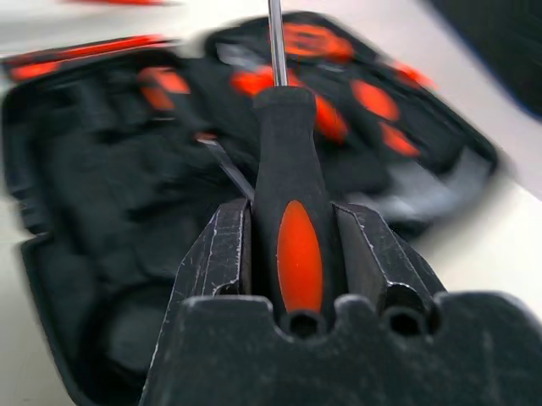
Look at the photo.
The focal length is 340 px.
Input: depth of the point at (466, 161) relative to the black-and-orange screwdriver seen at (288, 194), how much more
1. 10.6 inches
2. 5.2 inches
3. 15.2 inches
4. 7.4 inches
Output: 2. 5.2 inches
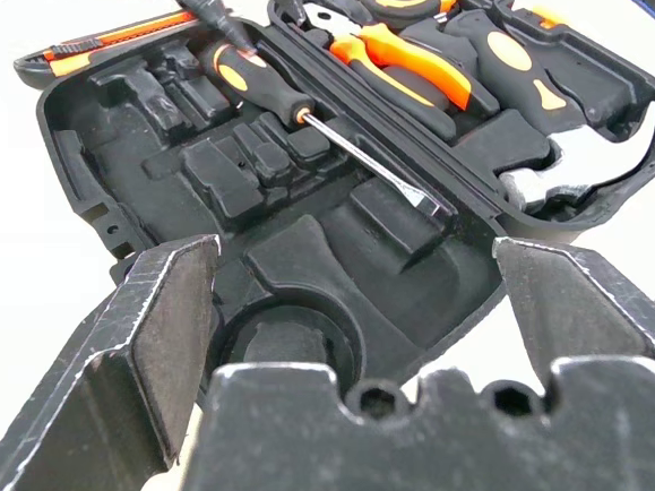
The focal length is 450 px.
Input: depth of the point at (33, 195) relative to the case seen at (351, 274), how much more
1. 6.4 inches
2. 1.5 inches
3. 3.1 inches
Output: 2. 1.5 inches
